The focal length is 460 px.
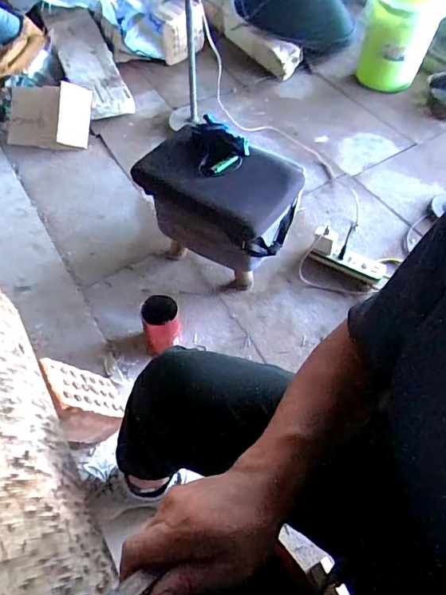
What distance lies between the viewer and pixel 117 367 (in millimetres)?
1051

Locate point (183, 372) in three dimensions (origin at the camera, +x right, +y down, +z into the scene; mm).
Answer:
(-50, 97, 588)

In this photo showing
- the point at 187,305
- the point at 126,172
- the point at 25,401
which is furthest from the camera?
the point at 126,172

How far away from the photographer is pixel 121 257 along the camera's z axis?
127.1 centimetres

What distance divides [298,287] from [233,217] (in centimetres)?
32.1

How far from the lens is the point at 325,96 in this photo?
1685 mm

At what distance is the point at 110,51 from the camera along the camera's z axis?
1.70 m

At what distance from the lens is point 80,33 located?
176.1 cm

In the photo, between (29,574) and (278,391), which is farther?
(278,391)

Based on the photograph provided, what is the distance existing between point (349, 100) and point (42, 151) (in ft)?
3.67

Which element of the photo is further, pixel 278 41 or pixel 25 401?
pixel 278 41

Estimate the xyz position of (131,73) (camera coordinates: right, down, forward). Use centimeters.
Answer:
(-34.1, -83.2, 167.4)

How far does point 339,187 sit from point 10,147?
106.7 centimetres

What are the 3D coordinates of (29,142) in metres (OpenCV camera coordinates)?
(-0.649, -0.521, 1.507)

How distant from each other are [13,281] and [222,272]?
0.53 m

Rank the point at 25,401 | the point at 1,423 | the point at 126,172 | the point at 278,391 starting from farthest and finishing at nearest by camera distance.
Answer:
the point at 126,172 → the point at 278,391 → the point at 25,401 → the point at 1,423

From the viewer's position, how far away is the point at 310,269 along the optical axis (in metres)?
1.19

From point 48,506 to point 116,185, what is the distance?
1.17 meters

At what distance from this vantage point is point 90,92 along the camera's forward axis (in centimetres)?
152.7

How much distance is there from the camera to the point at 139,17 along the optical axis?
1.72 metres

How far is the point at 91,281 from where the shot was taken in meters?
1.20

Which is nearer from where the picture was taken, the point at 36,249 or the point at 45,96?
the point at 36,249

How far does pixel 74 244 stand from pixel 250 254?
547 millimetres
